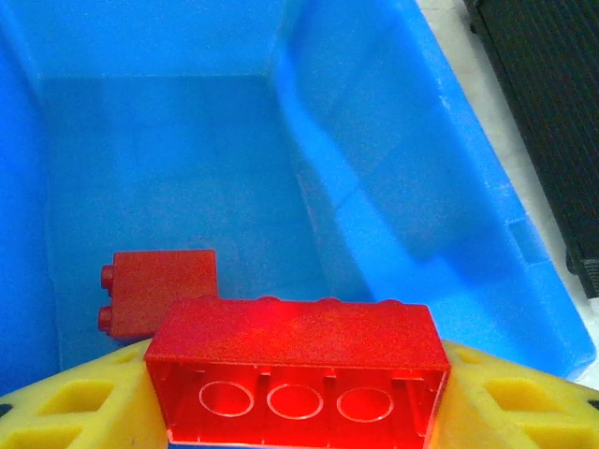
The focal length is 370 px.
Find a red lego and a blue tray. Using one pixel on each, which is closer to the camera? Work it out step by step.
Red lego: pixel (267, 371), depth ≈ 7.3 cm
Blue tray: pixel (298, 137), depth ≈ 20.6 cm
Depths: 7.3 < 20.6
Answer: red lego
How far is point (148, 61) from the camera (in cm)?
20.2
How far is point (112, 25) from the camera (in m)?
0.178
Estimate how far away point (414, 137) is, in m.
0.123
